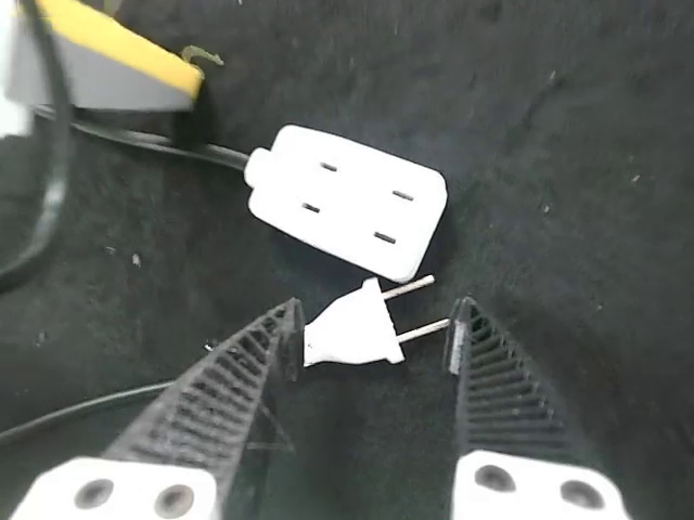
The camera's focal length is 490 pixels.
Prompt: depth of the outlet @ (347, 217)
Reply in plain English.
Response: By my estimate, the outlet @ (347, 217) is 13.0 cm from the camera.

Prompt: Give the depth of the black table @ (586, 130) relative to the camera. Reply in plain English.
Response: The black table @ (586, 130) lies at roughly 14.0 cm from the camera.

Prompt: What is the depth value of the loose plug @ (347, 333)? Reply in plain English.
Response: The camera sees the loose plug @ (347, 333) at a depth of 14.3 cm.

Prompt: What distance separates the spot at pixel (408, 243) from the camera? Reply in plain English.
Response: In this image, the depth of the spot at pixel (408, 243) is roughly 12.6 cm.

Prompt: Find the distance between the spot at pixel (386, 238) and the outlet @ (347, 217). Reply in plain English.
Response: From the spot at pixel (386, 238) to the outlet @ (347, 217) it is 1.2 cm.

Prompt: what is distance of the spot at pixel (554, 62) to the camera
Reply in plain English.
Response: The camera depth at the spot at pixel (554, 62) is 14.3 cm.

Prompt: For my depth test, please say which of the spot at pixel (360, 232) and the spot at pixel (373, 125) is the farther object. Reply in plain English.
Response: Looking at the spot at pixel (360, 232) and the spot at pixel (373, 125), the one further back is the spot at pixel (373, 125).

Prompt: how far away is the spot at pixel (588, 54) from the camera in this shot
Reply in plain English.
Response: Relative to the camera, the spot at pixel (588, 54) sits at a depth of 14.2 cm.

